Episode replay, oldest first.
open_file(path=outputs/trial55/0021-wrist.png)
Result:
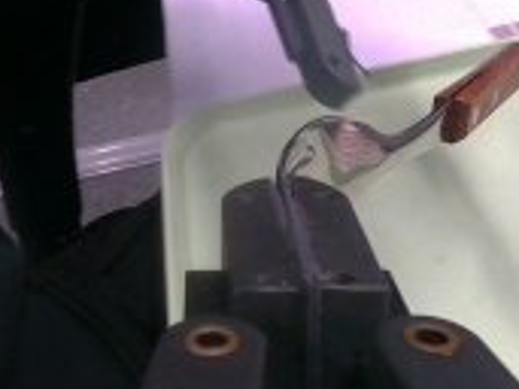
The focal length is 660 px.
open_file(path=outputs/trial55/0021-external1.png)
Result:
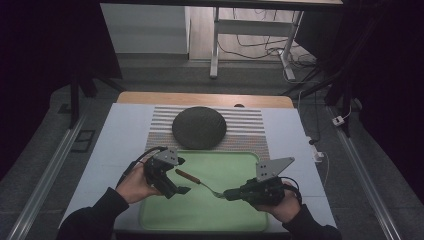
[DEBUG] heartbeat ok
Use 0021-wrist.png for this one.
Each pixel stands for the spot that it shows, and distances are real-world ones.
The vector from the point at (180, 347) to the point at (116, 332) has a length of 27.3 centimetres.
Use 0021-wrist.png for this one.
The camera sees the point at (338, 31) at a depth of 20.1 centimetres.
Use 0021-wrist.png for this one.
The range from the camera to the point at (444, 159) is 33.1 centimetres.
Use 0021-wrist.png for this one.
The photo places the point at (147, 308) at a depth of 37.7 centimetres.
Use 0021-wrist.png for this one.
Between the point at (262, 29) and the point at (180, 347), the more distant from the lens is the point at (262, 29).
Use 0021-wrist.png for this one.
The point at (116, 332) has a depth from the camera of 33.1 centimetres.
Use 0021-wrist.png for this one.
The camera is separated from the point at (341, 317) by 8.2 centimetres.
